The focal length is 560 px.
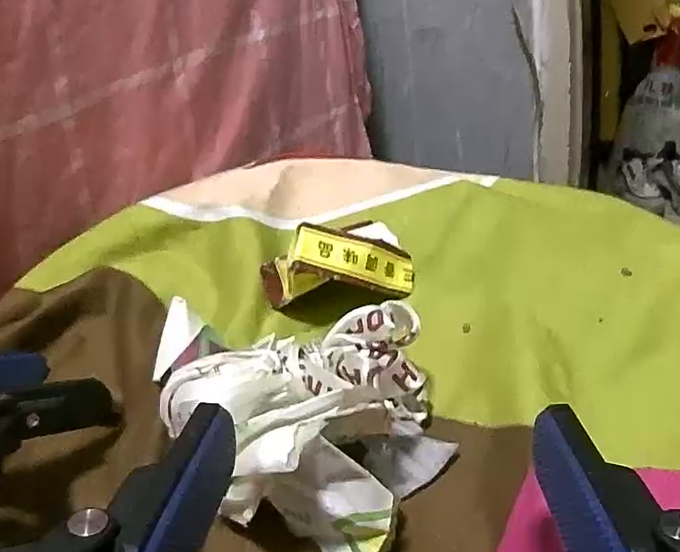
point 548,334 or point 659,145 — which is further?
point 659,145

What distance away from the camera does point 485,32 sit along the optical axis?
2.005 feet

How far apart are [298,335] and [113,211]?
0.668 ft

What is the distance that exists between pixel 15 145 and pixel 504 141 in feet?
1.856

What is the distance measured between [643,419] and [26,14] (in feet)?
1.248

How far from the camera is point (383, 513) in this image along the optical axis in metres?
0.139

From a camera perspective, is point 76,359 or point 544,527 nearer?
point 544,527

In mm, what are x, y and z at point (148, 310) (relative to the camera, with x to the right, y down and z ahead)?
(-94, 17, 265)

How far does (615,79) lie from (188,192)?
1411 millimetres

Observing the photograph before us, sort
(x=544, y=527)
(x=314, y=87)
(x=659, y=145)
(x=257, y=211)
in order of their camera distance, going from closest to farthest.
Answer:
(x=544, y=527), (x=257, y=211), (x=314, y=87), (x=659, y=145)

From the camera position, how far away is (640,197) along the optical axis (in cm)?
125.7

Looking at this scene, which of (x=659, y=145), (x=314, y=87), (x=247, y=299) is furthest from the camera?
(x=659, y=145)

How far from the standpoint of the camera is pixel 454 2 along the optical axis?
0.607 metres

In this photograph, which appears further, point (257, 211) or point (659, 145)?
point (659, 145)

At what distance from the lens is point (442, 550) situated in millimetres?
146

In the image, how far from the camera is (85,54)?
1.065 feet

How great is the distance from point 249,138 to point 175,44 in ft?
0.377

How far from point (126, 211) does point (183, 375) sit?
0.509 feet

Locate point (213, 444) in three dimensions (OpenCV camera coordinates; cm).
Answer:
(-2.5, 3.3, 10.4)

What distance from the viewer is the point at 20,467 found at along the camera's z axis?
185 millimetres

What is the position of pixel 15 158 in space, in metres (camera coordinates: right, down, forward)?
(-0.205, -0.073, 0.305)

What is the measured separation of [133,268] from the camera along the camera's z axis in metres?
0.286

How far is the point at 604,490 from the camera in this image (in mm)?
79
